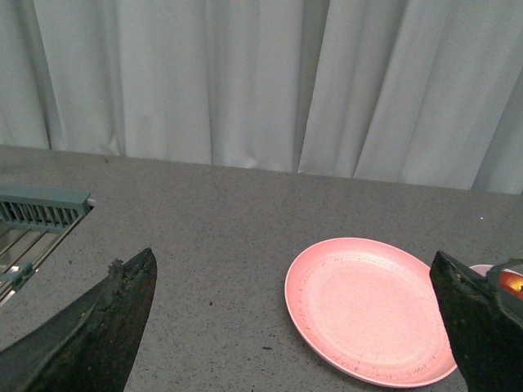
the apple at pixel 512,282 side relative to gripper (left/right): right
the plate at pixel 368,306 distance from fingertips (cm): 37.5
the apple at pixel 512,282 approach depth from fingertips (cm): 21.4
